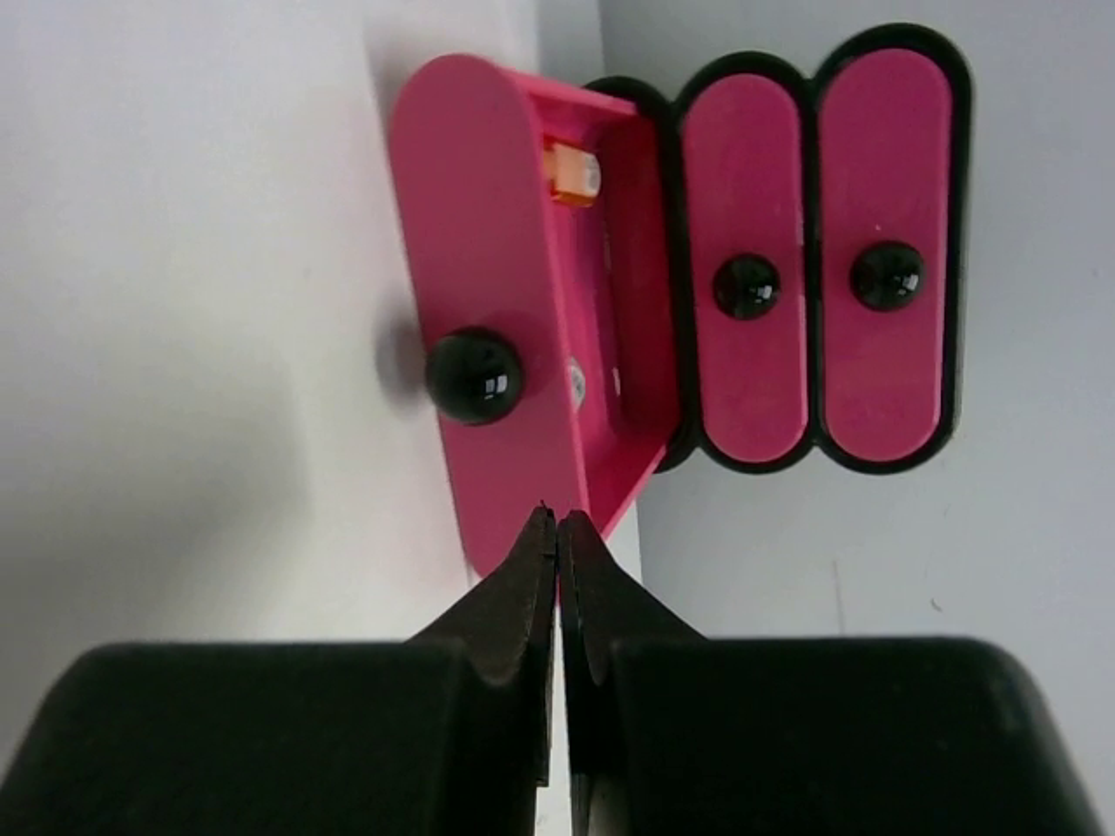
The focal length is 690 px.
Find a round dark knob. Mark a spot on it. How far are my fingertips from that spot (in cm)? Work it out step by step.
Where the fingertips would meet: at (557, 526), depth: about 14.9 cm
Round dark knob: at (474, 370), depth: about 19.8 cm
Forward = object depth - fingertip depth = 19.8 - 14.9 = 4.9 cm
Right of the fingertips: about -2.5 cm
Down from the fingertips: about -3.8 cm
Straight-line distance = sqrt(forward^2 + right^2 + down^2) = sqrt(4.9^2 + (-2.5)^2 + (-3.8)^2) = 6.7 cm
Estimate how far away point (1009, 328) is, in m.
0.454
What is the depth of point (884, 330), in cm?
30.8
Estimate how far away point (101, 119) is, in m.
0.121
